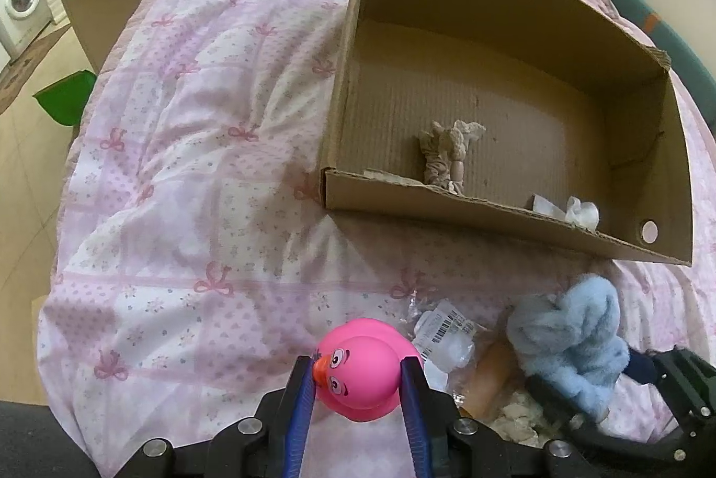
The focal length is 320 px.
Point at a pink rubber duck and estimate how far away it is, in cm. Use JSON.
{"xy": [359, 357], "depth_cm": 11.3}
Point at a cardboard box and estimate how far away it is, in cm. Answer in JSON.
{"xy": [452, 31], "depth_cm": 21.0}
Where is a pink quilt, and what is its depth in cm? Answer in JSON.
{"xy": [204, 267], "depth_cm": 18.2}
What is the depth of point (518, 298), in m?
0.209
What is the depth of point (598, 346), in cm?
14.5
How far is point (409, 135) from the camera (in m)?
0.219
